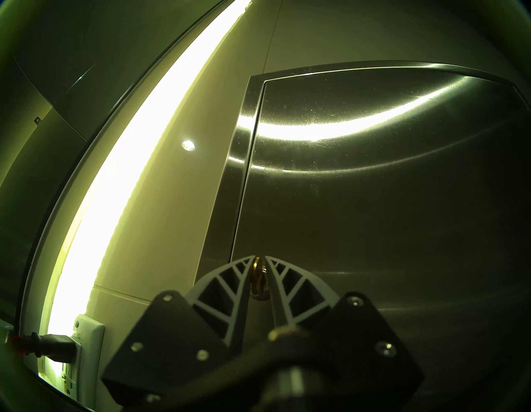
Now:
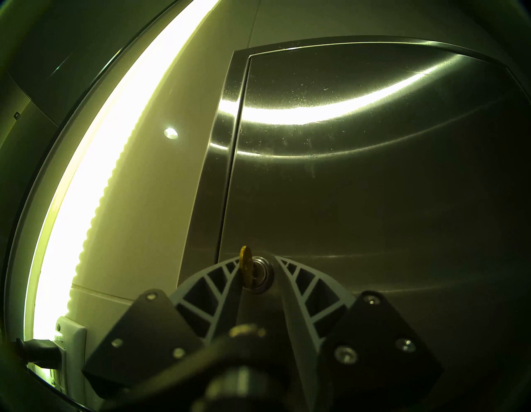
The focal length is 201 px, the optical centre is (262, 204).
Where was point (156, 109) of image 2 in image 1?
[178, 129]
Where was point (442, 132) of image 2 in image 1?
[442, 155]
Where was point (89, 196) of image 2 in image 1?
[113, 205]
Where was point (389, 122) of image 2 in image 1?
[391, 145]
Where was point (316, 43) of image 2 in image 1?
[326, 69]
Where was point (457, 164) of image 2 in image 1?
[455, 185]
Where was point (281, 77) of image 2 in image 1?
[292, 102]
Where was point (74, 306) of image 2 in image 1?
[93, 305]
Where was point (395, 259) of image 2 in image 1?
[391, 273]
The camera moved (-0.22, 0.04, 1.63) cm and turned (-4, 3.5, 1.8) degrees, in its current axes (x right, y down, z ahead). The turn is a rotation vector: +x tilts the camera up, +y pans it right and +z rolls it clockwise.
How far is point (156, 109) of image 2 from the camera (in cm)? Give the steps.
Match in image 1: (178, 129)
Lens distortion: too large to triangulate
Depth by eye ≈ 23.5 cm
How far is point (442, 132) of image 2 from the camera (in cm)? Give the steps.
Match in image 1: (442, 155)
Lens distortion: too large to triangulate
Depth by eye ≈ 13.4 cm
